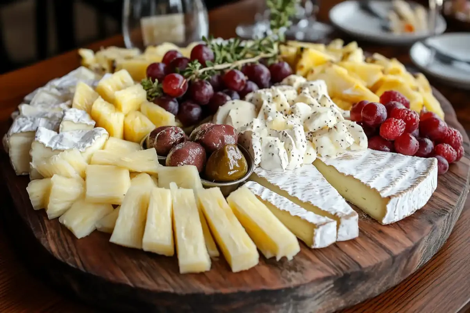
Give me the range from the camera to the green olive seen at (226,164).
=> It's about 20.0 in away.
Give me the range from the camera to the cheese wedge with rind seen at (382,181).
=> It's about 20.0 in away.
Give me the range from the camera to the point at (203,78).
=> It's about 24.0 in away.
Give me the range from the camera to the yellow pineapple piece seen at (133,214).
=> It's about 18.6 in away.
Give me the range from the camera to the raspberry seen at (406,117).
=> It's about 22.2 in away.
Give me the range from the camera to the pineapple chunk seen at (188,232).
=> It's about 18.1 in away.
